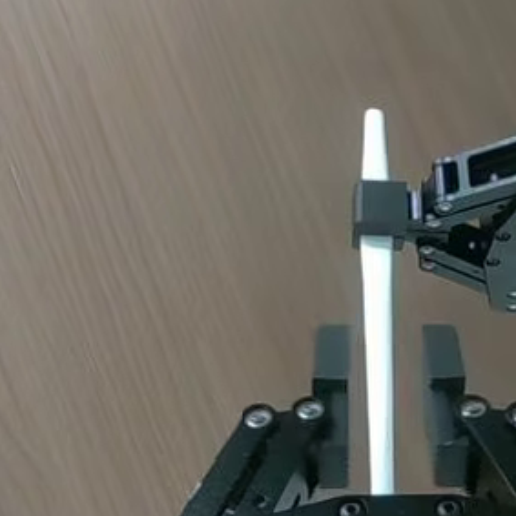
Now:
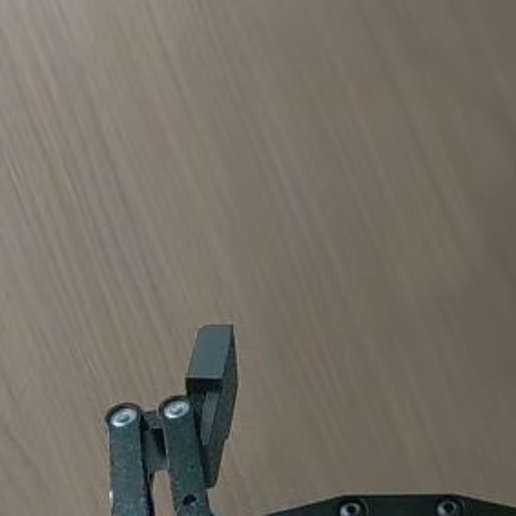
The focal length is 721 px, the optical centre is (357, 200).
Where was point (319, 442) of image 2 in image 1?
hidden
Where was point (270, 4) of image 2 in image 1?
[272, 4]
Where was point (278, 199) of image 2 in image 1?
[279, 199]
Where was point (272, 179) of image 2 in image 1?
[273, 179]
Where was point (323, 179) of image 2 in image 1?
[324, 179]
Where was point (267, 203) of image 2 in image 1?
[268, 202]
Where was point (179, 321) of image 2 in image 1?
[180, 321]
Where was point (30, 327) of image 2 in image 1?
[30, 325]
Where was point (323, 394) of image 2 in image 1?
hidden
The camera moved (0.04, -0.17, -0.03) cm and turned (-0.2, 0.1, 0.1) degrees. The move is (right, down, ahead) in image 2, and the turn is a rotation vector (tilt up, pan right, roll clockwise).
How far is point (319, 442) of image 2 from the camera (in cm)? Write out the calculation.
Match in image 1: hidden, so can't triangulate
Depth ≈ 44.4 cm
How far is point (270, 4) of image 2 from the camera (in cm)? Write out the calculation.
Match in image 1: (272, 4)
Lens distortion: small
Corrected for the turn = (272, 4) rotated by (0.2, -0.1, -0.1) degrees = (270, 1)
Parallax in y = 1 - 4 = -3 px, too small to triangulate
Depth ≈ 51.4 cm
